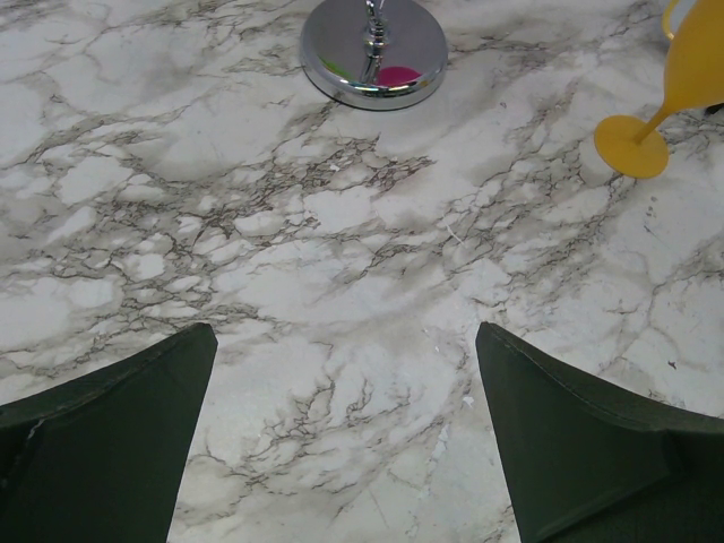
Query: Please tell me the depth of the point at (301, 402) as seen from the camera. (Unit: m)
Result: 0.315 m.
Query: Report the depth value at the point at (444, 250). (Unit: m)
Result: 0.371 m.
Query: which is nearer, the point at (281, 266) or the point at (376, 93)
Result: The point at (281, 266).
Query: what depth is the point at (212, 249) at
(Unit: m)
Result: 0.353 m.
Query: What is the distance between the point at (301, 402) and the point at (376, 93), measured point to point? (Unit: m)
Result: 0.280 m.
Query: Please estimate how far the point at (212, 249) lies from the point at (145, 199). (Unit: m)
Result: 0.074 m.
